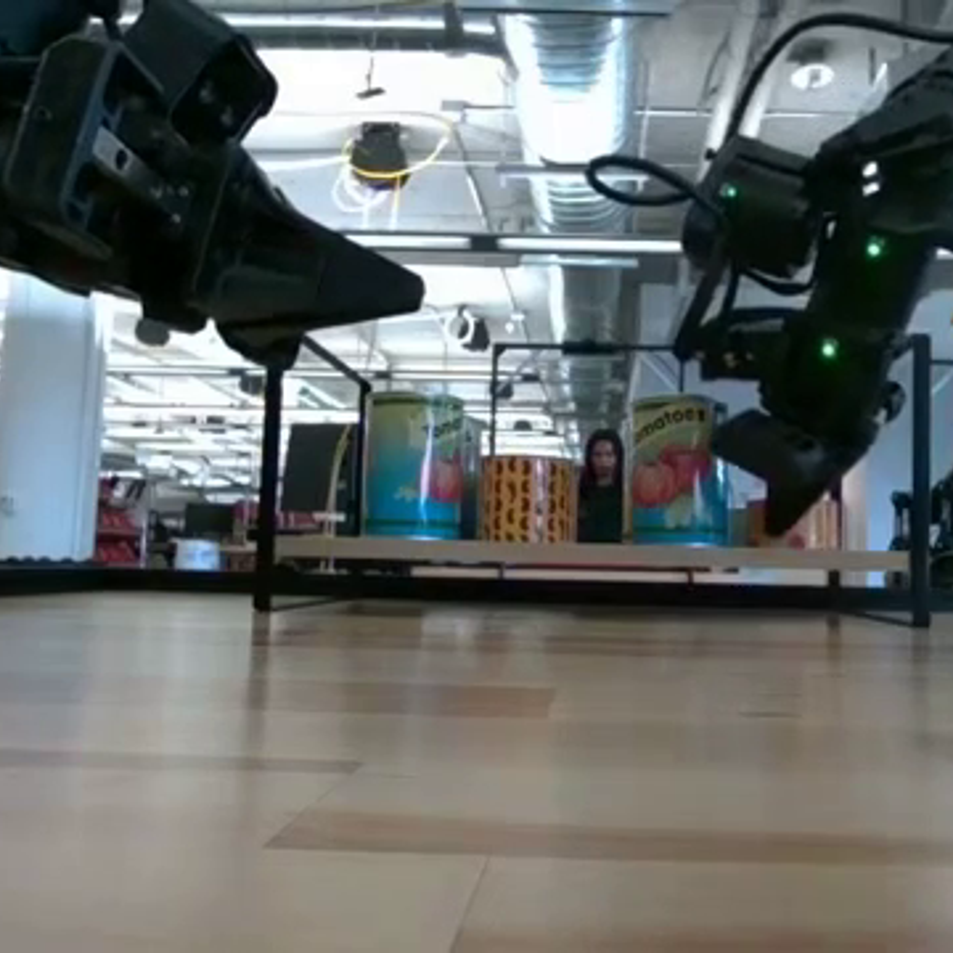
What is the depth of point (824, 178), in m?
0.476
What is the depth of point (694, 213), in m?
0.483
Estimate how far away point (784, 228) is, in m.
0.464
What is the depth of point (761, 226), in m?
0.469
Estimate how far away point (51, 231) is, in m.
0.234
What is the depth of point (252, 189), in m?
0.305
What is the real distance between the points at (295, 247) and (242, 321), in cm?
4.1
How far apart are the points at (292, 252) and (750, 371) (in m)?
0.285
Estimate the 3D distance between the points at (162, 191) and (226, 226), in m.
0.023
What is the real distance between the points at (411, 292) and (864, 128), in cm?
26.2
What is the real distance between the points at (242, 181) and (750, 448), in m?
0.268
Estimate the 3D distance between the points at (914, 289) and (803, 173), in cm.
9.1
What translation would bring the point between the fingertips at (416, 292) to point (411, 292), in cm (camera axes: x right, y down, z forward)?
-0.1, 0.1, -0.4
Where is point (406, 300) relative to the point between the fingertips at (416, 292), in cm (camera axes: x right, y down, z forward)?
-0.3, 0.4, -0.5
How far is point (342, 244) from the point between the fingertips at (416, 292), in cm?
3.1
